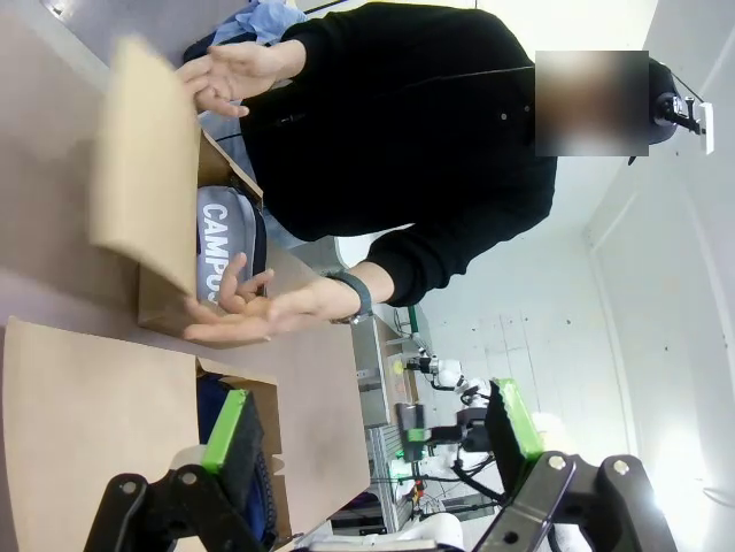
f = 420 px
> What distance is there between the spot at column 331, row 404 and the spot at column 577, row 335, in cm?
299.8 centimetres
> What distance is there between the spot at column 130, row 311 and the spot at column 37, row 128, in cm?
22.5 centimetres
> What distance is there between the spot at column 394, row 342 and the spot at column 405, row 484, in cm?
77.3 centimetres
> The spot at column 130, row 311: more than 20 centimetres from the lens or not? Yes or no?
yes
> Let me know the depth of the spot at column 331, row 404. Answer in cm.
96.7 centimetres
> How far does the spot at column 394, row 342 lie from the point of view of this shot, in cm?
220.5 centimetres
